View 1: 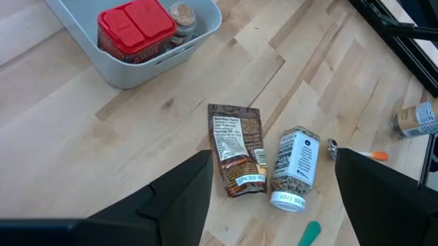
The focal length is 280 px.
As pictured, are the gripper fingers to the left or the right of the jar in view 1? left
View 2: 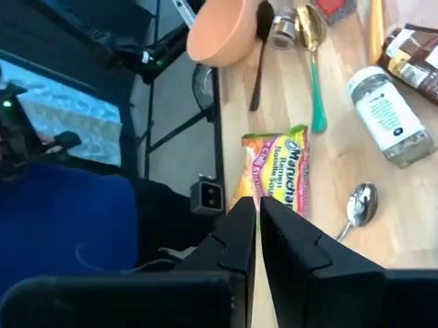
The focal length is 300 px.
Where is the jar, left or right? right
